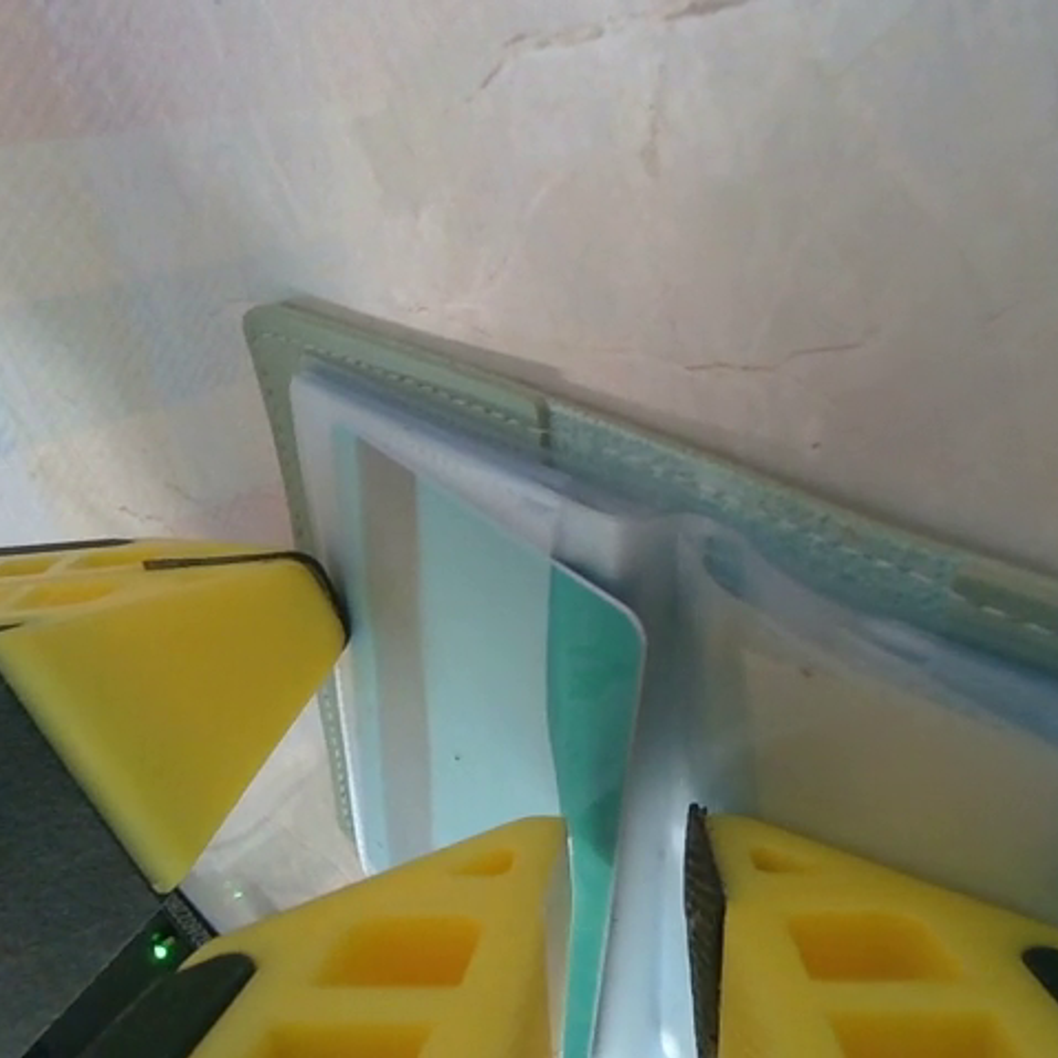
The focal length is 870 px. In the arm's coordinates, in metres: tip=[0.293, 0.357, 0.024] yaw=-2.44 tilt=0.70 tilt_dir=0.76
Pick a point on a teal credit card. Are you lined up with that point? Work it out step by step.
Teal credit card: pixel (500, 652)
Where the gripper would land, going straight down: (659, 832)
Offset right in the image ≈ -0.026 m
Offset up in the image ≈ 0.011 m
Image right, in the arm's axes = (cos(yaw), sin(yaw)) = (cos(-2.44), sin(-2.44)) = (-0.764, -0.645)
Image up, in the arm's axes = (-sin(yaw), cos(yaw)) = (0.645, -0.764)
Move = offset right * image right + offset up * image up = -0.026 * (-0.764, -0.645) + 0.011 * (0.645, -0.764) = (0.027, 0.008) m
New position = tip + move = (0.293, 0.357) + (0.027, 0.008) = (0.320, 0.365) m
Length of the move = sqrt(0.027^2 + 0.008^2) = 0.028 m
Lined up (within 0.02 m)? 0.028 >= 0.02, so no
